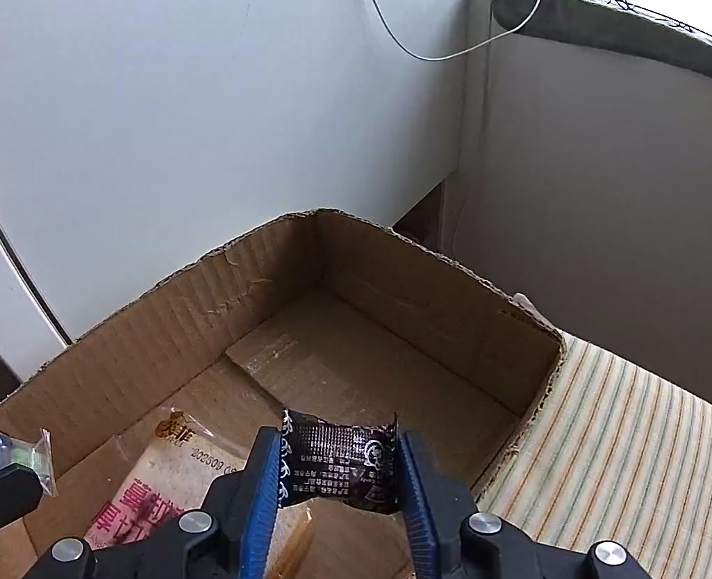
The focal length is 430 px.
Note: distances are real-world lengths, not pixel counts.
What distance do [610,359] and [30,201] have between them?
1.143ft

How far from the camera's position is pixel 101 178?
216 millimetres

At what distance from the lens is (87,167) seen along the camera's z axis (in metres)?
0.205

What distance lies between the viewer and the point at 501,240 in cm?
72.4

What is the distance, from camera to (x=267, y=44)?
0.920 ft

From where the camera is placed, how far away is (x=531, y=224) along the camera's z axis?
0.666 m

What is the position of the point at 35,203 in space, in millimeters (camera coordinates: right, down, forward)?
(-173, -52, 182)

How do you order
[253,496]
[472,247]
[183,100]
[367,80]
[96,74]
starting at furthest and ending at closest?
[472,247] > [367,80] > [183,100] > [96,74] > [253,496]

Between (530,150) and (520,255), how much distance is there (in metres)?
0.194

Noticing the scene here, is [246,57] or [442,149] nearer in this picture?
[246,57]

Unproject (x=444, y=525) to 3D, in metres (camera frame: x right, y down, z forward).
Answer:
(0.018, 0.046, 0.074)

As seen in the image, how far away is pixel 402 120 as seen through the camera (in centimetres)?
48.9

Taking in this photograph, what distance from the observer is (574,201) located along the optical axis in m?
0.593

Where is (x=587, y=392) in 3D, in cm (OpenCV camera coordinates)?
(13.2, 5.5, 21.3)

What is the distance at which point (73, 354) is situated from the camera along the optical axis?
0.173 meters

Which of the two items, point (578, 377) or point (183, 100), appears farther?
point (183, 100)

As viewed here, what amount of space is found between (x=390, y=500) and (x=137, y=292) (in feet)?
0.765

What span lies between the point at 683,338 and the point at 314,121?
65.8cm

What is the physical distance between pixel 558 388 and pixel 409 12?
0.418m

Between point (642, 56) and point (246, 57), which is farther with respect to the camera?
point (642, 56)

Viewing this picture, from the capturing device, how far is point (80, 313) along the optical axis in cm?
23.2

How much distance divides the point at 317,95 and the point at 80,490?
34.6 cm

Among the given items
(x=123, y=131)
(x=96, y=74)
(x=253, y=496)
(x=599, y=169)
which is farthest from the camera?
(x=599, y=169)
